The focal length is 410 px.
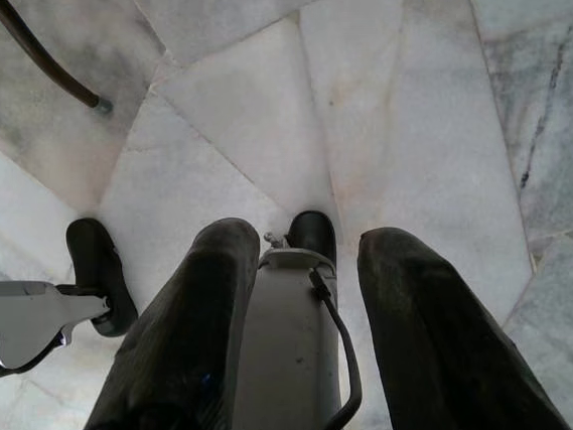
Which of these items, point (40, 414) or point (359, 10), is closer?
point (359, 10)

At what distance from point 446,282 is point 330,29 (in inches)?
23.55

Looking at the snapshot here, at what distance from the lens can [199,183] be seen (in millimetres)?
644

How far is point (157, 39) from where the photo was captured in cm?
61.0

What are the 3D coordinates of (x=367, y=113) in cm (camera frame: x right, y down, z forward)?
(12.1, -15.3, 61.3)

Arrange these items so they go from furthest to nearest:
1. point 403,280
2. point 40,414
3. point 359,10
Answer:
point 40,414, point 359,10, point 403,280

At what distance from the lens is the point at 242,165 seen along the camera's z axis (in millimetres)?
635

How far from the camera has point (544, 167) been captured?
2.003ft

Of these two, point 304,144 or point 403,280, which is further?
point 304,144

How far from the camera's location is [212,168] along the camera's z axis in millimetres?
639

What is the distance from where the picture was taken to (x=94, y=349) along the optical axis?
69.3 cm

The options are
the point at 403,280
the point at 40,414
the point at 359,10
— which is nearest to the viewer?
the point at 403,280

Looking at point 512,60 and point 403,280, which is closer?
point 403,280

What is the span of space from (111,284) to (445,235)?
52.5 cm

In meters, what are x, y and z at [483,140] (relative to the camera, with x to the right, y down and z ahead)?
(0.292, -0.110, 0.606)

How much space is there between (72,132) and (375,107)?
0.47 metres

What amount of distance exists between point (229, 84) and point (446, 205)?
37.7cm

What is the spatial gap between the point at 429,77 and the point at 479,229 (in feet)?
0.79

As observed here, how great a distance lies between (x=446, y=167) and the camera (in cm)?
61.3

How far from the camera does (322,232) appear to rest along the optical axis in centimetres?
59.4

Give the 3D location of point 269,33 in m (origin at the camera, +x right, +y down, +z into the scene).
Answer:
(-0.026, -0.268, 0.601)

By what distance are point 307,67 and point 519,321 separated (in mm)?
507

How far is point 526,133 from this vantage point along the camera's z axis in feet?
1.99
